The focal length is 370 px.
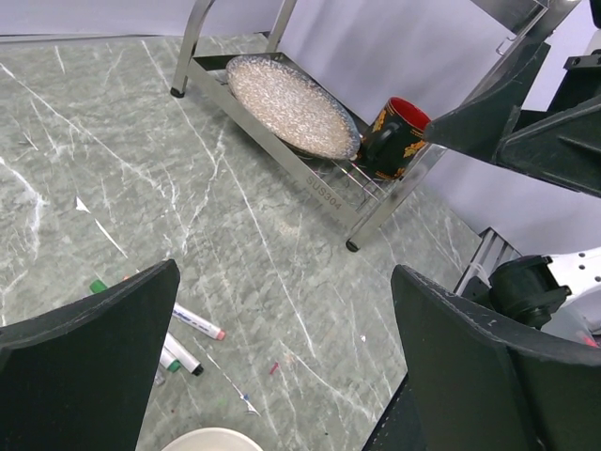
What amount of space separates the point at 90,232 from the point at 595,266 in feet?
2.05

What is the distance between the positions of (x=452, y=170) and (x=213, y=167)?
529 millimetres

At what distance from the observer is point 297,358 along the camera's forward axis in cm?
43.1

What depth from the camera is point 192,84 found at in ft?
2.13

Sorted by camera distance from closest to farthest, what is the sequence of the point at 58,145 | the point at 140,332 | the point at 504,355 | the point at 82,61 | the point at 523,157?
1. the point at 504,355
2. the point at 140,332
3. the point at 523,157
4. the point at 58,145
5. the point at 82,61

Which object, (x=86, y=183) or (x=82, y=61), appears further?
(x=82, y=61)

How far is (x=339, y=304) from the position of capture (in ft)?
1.65

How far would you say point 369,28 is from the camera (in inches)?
30.57

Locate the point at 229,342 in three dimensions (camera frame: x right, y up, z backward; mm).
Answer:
(-77, -127, -406)

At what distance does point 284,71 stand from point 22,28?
1.393 ft

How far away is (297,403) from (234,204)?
0.28 meters

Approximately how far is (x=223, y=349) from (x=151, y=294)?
0.990 feet

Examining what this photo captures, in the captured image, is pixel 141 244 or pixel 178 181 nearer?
pixel 141 244

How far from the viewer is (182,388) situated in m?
0.36

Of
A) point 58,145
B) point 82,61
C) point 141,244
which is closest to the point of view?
point 141,244

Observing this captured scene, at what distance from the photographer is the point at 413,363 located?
12.1cm

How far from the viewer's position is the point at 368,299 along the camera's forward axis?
533 mm

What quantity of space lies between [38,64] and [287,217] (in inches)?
16.56

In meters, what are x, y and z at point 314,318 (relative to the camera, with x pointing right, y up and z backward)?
(0.019, -0.116, -0.474)

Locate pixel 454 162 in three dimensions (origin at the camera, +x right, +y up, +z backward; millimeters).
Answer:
(337, 142, -792)

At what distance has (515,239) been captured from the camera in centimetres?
78.9

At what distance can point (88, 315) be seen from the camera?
0.09 metres

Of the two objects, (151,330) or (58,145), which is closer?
(151,330)
